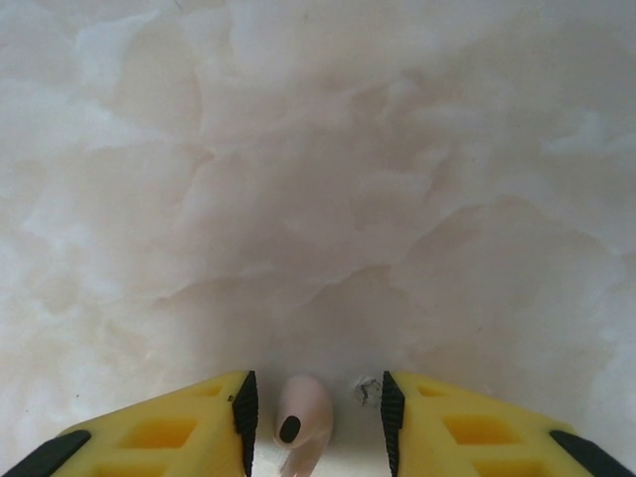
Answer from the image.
Measure how far the tiny pale pink plastic earbud is from the gripper's fingertips.
0.006 metres
